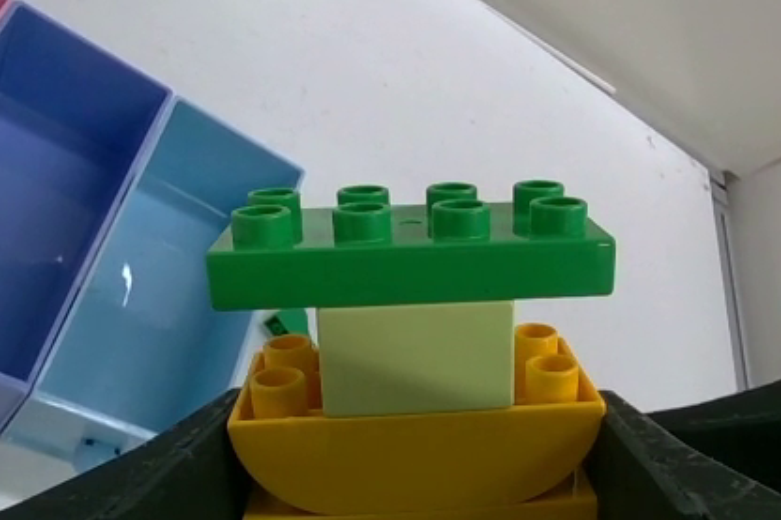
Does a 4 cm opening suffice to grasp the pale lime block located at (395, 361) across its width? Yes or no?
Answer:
yes
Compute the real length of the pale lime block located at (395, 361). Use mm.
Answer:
31 mm
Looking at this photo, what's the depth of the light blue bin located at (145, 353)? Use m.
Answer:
0.375 m
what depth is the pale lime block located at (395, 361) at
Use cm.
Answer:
11.9 cm
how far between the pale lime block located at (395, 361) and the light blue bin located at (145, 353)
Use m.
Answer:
0.294 m
